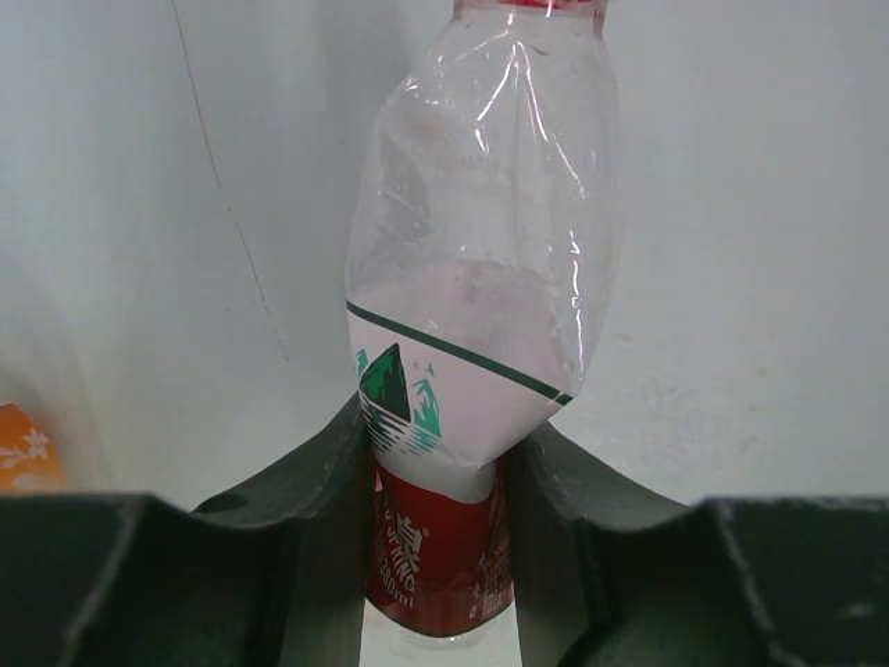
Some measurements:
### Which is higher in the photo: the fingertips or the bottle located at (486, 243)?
the bottle located at (486, 243)

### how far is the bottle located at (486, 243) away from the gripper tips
5.6 cm

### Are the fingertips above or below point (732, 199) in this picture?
below

